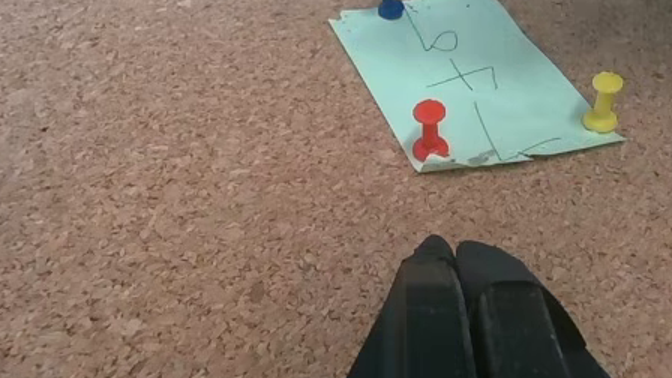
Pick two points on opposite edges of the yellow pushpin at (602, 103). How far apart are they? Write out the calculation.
Actual size ≈ 1.4 cm
Edges: (598, 131), (607, 73)
Size in the image = √((607 - 598)² + (131 - 73)²) = 59 px
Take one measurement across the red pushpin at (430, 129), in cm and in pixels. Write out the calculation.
Actual size ≈ 1.2 cm
Edges: (430, 99), (430, 153)
Size in the image = 153 - 99 = 54 px
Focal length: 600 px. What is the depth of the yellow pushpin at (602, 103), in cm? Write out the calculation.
Distance = focal length · actual size / size in the image = 600 · 1.4 / 59 = 14.2 cm
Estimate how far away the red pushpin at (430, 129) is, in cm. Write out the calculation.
Distance = focal length · actual size / size in the image = 600 · 1.2 / 54 = 13.3 cm
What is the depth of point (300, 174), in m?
0.13
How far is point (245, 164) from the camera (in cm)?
12.7
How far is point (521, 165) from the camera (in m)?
0.13
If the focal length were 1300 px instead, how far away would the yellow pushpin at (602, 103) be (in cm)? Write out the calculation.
Distance = focal length · actual size / size in the image = 1300 · 1.4 / 59 = 30.8 cm
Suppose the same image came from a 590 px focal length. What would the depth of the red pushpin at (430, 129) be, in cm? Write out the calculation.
Distance = focal length · actual size / size in the image = 590 · 1.2 / 54 = 13.1 cm
